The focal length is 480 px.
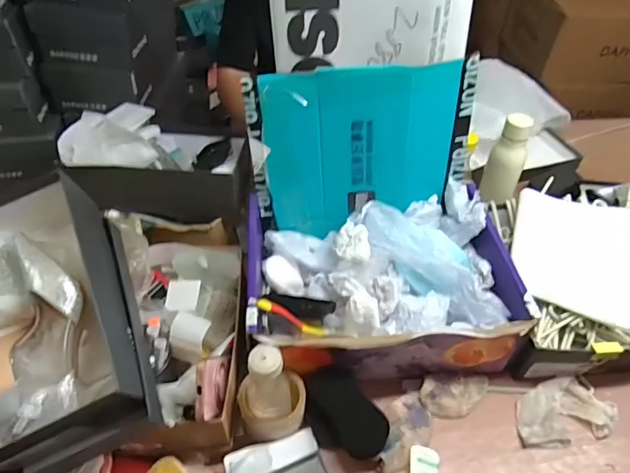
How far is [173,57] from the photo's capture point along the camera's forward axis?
106.8 cm

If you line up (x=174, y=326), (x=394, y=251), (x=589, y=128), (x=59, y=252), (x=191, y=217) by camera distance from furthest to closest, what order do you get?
(x=589, y=128)
(x=191, y=217)
(x=394, y=251)
(x=174, y=326)
(x=59, y=252)

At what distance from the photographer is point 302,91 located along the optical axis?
71.2 centimetres

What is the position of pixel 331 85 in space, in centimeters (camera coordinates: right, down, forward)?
(2.4, -22.5, 70.7)

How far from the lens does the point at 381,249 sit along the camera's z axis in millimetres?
773

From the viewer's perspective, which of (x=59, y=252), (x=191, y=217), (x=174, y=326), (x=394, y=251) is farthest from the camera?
(x=191, y=217)

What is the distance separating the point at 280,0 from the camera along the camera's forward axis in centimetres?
64.2

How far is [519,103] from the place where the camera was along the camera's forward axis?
1.111 m

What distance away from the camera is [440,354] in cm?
68.4

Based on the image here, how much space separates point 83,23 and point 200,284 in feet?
1.581

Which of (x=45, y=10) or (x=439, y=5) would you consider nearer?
(x=439, y=5)

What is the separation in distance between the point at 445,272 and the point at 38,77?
0.786 m

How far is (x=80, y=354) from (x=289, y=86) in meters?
0.457

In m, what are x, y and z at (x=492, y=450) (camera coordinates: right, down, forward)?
(0.253, 0.306, 0.680)

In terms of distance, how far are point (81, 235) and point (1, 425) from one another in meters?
0.217

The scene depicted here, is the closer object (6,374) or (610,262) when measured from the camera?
(6,374)

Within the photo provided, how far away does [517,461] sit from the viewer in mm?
669

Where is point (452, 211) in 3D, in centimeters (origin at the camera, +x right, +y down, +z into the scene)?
(23.6, -4.2, 81.4)

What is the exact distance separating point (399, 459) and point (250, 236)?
0.382 meters

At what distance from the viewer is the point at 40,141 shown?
890mm

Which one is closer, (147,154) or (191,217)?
(147,154)

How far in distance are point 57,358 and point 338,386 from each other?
0.359 meters

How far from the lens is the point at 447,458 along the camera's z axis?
2.195 feet
